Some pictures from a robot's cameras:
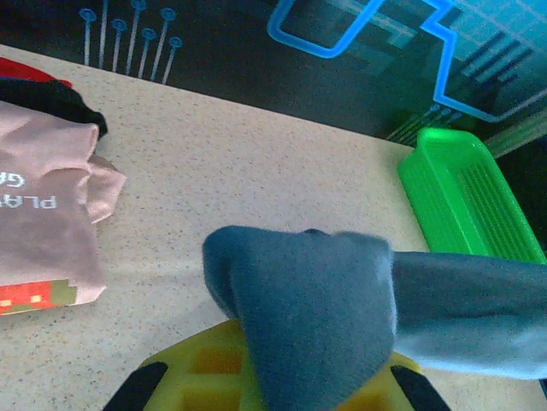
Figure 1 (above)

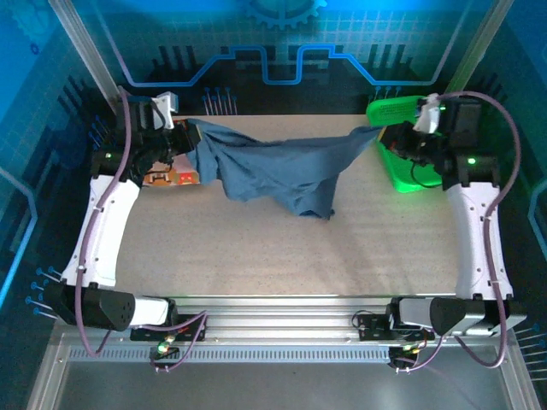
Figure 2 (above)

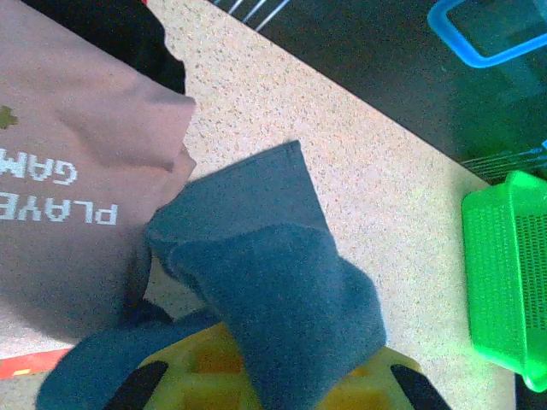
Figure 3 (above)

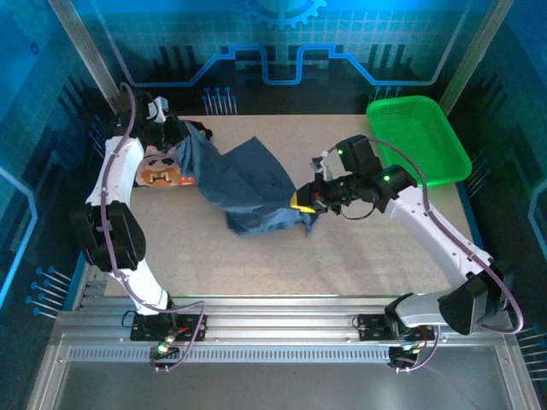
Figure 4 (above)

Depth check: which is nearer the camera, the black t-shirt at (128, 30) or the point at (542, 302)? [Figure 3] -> black t-shirt at (128, 30)
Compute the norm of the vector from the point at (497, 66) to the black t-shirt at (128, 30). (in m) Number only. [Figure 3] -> 0.413
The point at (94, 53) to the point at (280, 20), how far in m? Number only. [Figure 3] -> 0.251
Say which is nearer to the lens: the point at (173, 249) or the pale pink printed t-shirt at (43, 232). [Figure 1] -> pale pink printed t-shirt at (43, 232)
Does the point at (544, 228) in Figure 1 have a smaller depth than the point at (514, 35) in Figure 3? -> No.
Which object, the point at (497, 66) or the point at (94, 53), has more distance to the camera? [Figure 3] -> point at (497, 66)
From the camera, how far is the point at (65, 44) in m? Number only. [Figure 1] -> 0.449
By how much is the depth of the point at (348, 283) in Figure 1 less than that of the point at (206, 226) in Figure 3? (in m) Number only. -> 0.251
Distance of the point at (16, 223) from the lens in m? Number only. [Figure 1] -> 0.287
